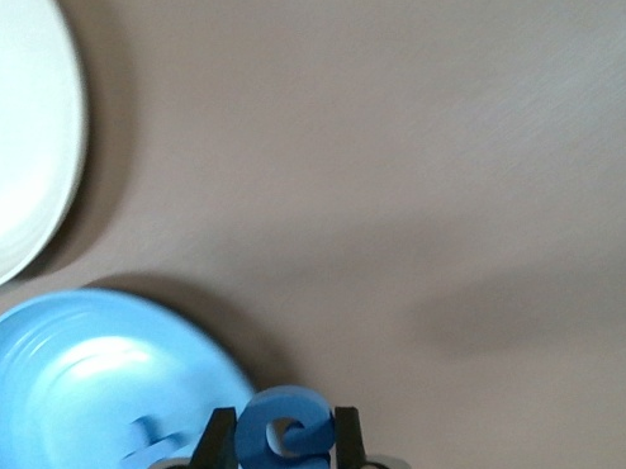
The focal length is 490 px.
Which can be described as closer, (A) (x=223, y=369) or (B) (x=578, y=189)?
(B) (x=578, y=189)

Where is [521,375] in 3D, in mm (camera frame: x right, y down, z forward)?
(98, 66, 226)

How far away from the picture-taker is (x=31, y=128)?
26.4cm

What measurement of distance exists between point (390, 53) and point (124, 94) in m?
0.134

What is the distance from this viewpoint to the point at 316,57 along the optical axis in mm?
231

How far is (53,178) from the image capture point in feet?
0.857

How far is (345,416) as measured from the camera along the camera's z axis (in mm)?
146

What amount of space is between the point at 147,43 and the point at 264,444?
202mm

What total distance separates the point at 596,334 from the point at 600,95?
0.104 m

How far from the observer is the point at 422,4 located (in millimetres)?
219

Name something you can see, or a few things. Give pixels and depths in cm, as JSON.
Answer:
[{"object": "blue letter", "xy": [283, 437], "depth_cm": 13.5}]

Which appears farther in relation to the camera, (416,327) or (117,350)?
(117,350)

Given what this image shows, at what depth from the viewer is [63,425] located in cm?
27.9

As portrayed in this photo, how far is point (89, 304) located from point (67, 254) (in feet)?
0.111

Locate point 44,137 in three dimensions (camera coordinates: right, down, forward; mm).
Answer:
(-142, -51, 262)

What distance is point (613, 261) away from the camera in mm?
213

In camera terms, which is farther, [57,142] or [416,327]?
[57,142]

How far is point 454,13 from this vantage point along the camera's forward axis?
0.217m
